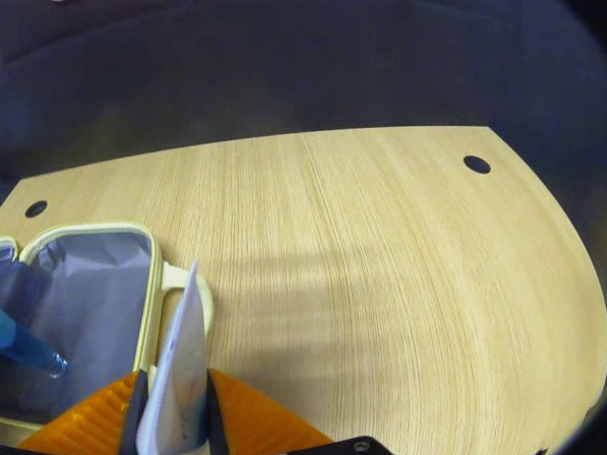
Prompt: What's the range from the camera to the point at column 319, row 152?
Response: 59.0 cm

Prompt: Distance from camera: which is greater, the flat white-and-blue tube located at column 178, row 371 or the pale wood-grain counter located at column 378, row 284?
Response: The pale wood-grain counter

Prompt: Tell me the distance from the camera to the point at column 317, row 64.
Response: 48.1 cm

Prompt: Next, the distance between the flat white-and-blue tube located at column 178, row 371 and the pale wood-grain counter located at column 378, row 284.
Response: 32.7 cm

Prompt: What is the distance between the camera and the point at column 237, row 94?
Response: 51.0 cm

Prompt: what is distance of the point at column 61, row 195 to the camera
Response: 54.0 cm

